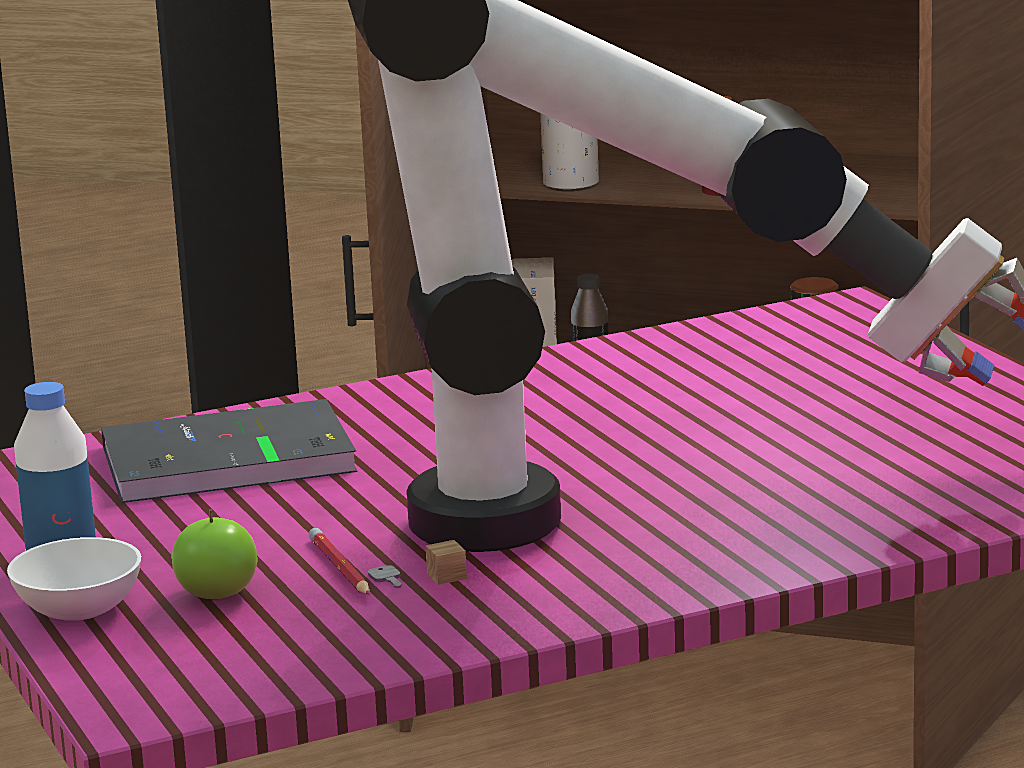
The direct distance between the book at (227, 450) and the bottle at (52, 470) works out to 0.25 m.
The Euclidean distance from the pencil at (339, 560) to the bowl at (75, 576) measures 0.20 m.
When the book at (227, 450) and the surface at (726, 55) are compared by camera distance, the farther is the surface at (726, 55).
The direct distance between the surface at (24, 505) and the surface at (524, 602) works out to 0.41 m.
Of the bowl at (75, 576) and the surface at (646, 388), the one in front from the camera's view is the bowl at (75, 576).
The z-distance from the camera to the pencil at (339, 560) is 2.08 m.
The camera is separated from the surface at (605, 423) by 2.37 m.
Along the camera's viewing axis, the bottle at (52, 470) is 2.07 m out.
